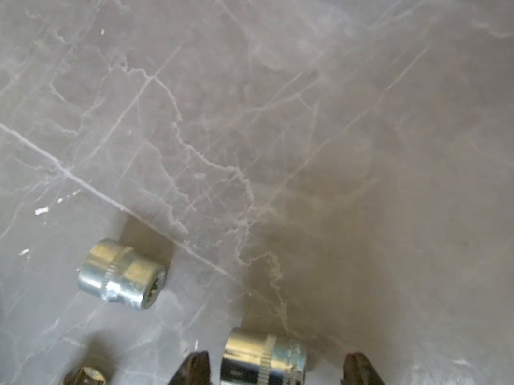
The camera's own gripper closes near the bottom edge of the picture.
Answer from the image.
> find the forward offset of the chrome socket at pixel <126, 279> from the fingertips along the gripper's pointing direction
In the pointing direction, the distance still to close between the jaws and the chrome socket at pixel <126, 279> is 0.020 meters.
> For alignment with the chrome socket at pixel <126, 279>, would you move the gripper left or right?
With the gripper as reference, the chrome socket at pixel <126, 279> sits to the left.
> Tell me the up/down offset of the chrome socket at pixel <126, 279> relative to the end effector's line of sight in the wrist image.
Aligning the fingers with the chrome socket at pixel <126, 279>, as seen in the wrist camera, takes a vertical move of 0.014 meters up.
